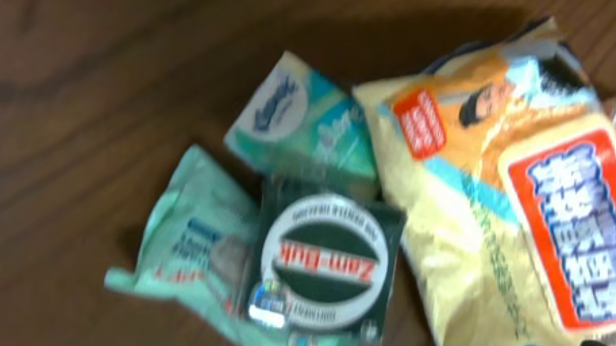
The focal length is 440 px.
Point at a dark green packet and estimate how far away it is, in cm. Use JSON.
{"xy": [322, 265], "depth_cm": 18.7}
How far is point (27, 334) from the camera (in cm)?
21.8
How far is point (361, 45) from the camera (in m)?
0.241
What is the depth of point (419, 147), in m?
0.182
